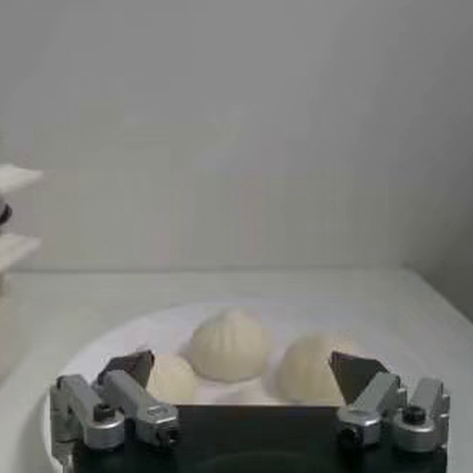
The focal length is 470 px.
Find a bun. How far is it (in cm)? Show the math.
Location: (229, 343)
Edges: (212, 318), (248, 379)
Size in pixels = sqrt((248 - 212)^2 + (379 - 318)^2) = 71 px
Actual size: about 6.6 cm
Depth = focal length * actual size / size in pixels = 470 * 6.6 / 71 = 43.7 cm
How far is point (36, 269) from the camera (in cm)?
70.5
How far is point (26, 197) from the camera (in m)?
0.671
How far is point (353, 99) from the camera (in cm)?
63.5
